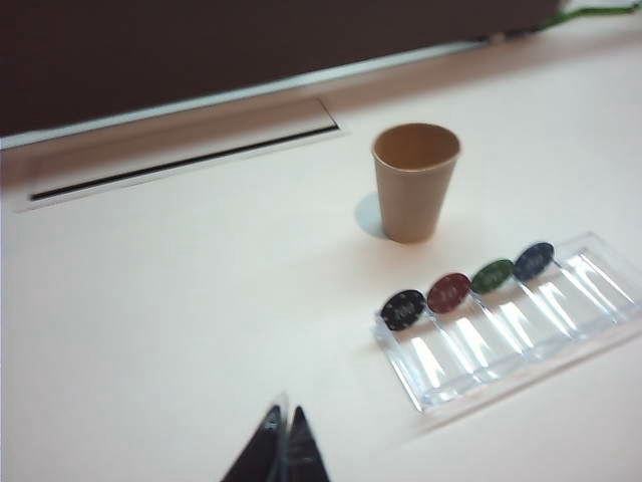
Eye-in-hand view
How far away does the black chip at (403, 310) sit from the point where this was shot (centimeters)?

34.6 centimeters.

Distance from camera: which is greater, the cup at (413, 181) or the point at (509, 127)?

The point at (509, 127).

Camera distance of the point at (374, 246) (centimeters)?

42.8 centimeters.

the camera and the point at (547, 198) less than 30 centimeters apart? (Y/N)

N.

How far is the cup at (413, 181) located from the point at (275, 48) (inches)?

13.8 inches.

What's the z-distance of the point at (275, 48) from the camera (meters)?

0.609 meters.

